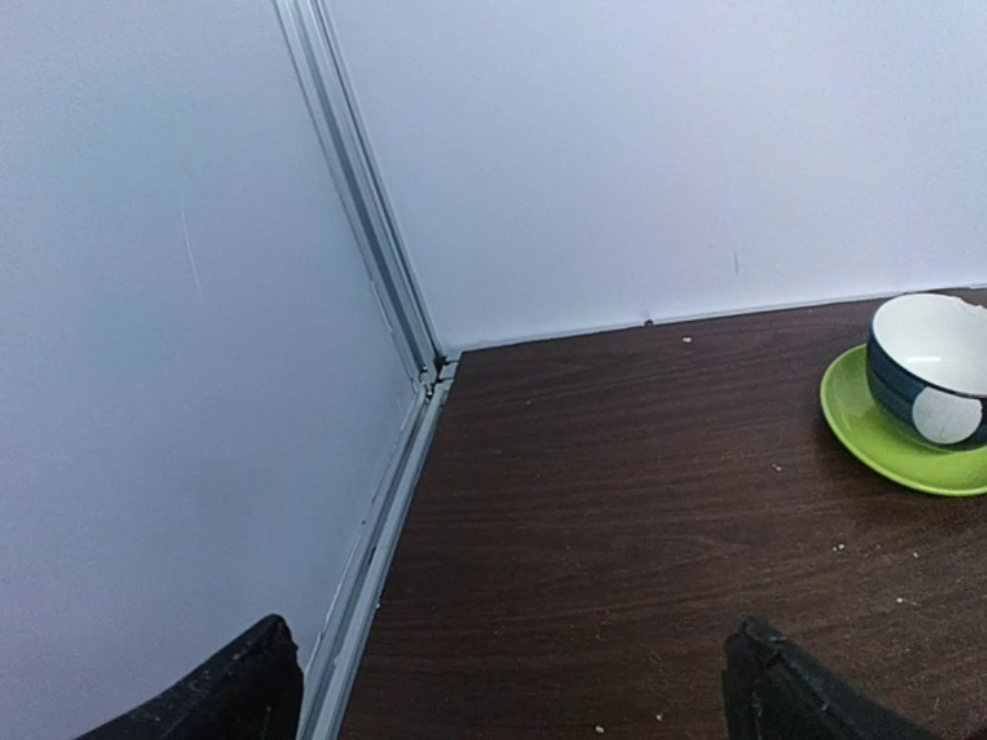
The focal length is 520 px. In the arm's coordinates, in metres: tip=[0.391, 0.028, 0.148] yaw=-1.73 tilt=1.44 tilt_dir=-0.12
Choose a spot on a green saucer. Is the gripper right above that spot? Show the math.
Green saucer: pixel (882, 443)
Where the gripper would land: below the picture
Gap right in the picture: about 0.200 m
Gap up in the picture: about 0.150 m
Picture right, in the arm's axes = (cos(yaw), sin(yaw)) = (cos(-1.73), sin(-1.73)) = (-0.159, -0.987)
Picture up, in the arm's axes = (-sin(yaw), cos(yaw)) = (0.987, -0.159)
Move = gap right * picture right + gap up * picture up = 0.200 * (-0.159, -0.987) + 0.150 * (0.987, -0.159) = (0.116, -0.221) m
Goal = tip + move = (0.391, 0.028) + (0.116, -0.221) = (0.507, -0.193) m
Distance to move = sqrt(0.116^2 + (-0.221)^2) = 0.250 m
Lined up (within 0.02 m)? 0.250 >= 0.02, so no
